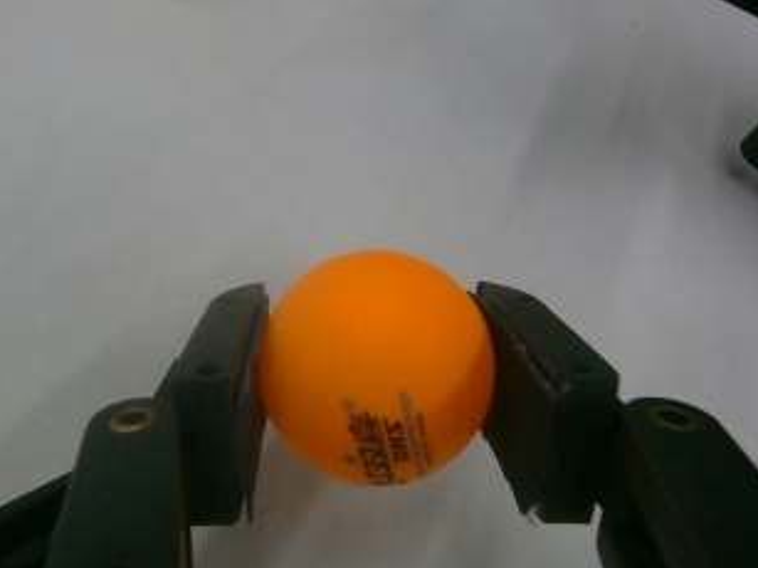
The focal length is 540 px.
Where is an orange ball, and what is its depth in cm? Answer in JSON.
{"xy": [379, 346], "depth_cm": 6.7}
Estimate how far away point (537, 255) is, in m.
0.179
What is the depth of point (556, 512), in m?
0.074
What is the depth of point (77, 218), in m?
0.146
